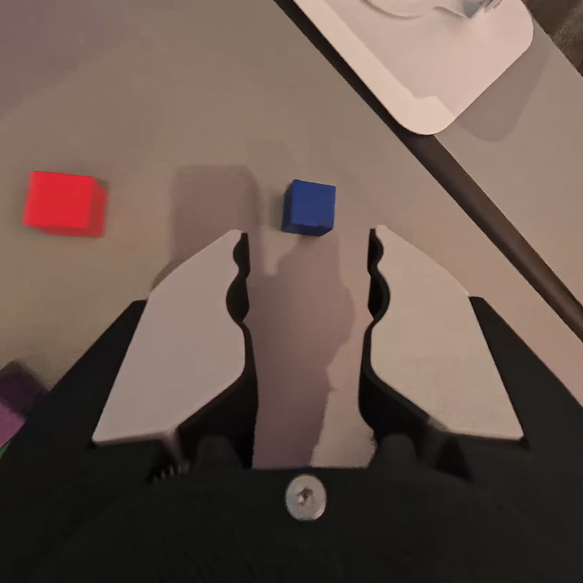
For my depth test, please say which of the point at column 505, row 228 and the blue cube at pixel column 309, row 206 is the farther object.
the point at column 505, row 228
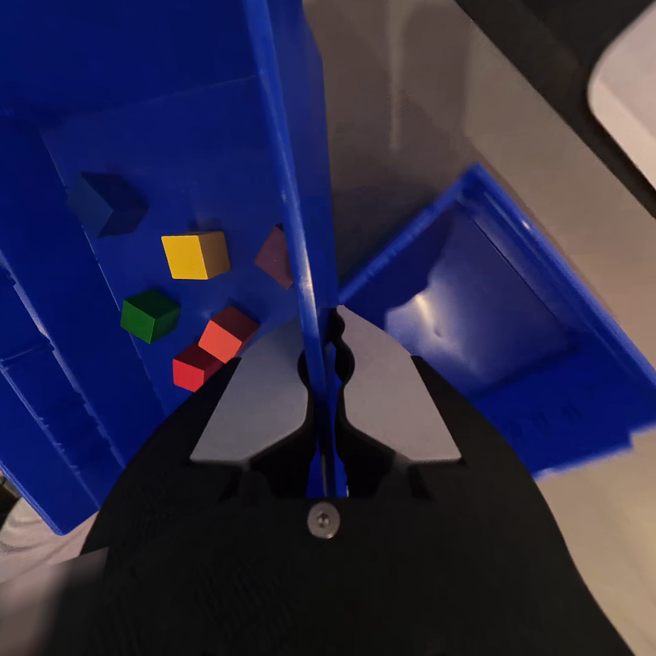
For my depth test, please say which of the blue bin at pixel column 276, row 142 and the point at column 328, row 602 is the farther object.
the blue bin at pixel column 276, row 142
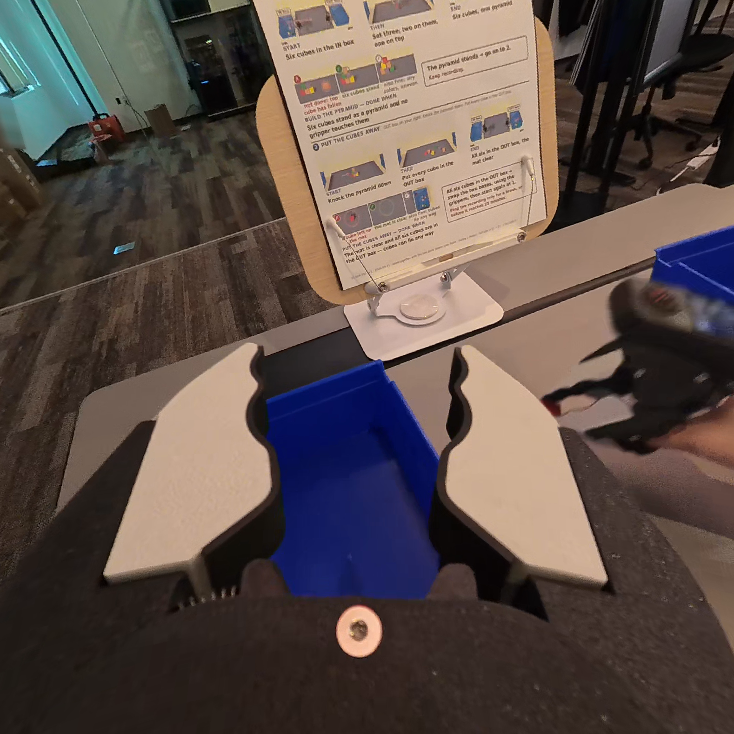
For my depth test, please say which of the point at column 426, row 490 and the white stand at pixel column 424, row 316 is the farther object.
the white stand at pixel column 424, row 316
